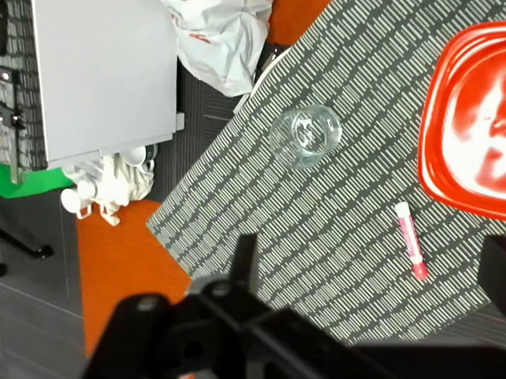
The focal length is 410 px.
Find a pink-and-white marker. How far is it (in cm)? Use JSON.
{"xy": [402, 206], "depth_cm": 59.6}
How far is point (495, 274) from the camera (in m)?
0.148
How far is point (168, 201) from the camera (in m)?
0.756
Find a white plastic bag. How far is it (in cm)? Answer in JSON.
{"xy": [220, 26], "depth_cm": 101.6}
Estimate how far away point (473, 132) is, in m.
0.530
